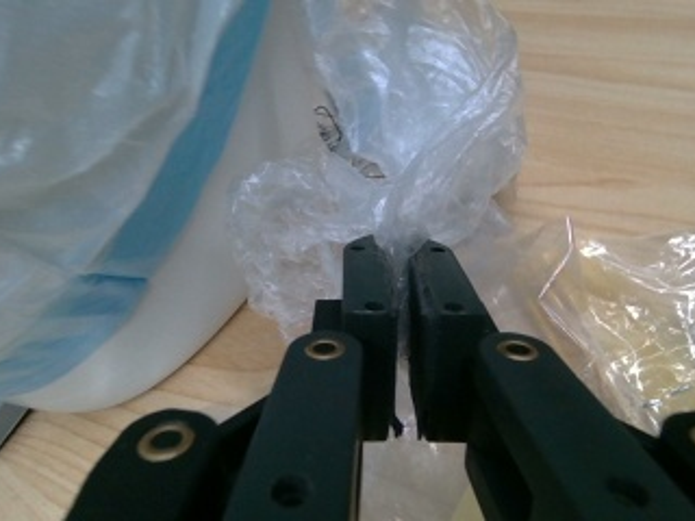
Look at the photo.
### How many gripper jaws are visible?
There are two gripper jaws.

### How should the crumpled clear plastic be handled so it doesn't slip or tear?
Pinch a gathered fold of it firmly and lift slowly, since thin plastic can slip or tear.

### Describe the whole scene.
A black gripper reaches over a light wood-grain surface toward crumpled clear plastic. To the left is a rounded white object with translucent plastic and a blue band over it. On the right lies a shiny clear plastic wrapper with something yellowish showing through.

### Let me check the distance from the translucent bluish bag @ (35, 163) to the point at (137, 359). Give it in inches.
3.2in or so.

